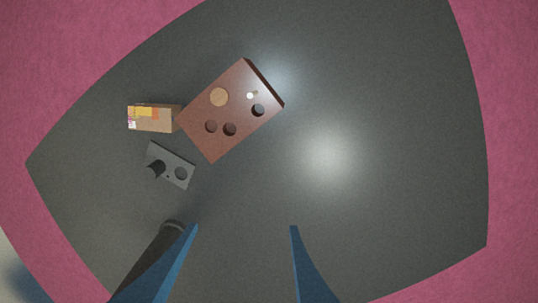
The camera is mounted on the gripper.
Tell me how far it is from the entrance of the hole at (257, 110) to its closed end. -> 3.6 centimetres
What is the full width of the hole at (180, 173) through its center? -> 3.3 centimetres
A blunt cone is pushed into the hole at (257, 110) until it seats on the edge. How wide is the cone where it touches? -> 2.2 centimetres
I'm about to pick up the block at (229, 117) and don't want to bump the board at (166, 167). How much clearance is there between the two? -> 6.7 centimetres
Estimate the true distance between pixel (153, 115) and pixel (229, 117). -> 16.5 centimetres
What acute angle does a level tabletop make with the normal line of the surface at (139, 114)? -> 90°
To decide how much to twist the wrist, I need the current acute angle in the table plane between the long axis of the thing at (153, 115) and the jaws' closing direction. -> 5°
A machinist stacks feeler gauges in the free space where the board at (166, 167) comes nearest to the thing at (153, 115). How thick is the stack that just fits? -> 3.3 centimetres
